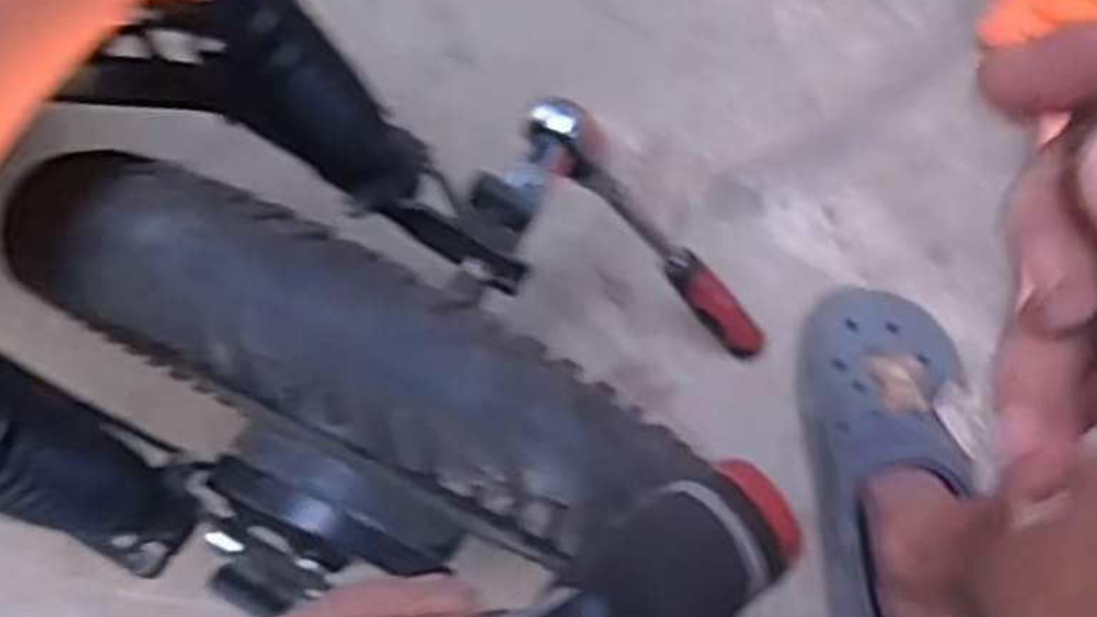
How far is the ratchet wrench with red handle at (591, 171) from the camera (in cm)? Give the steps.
Edges: (532, 107), (764, 339)
True span: about 20.5 cm
Apparent span = sqrt((764 - 532)^2 + (339 - 107)^2) = 328 px
Focal length: about 1100 px
Distance from the camera = focal length * true span / apparent span = 1100 * 20.5 / 328 = 68.8 cm
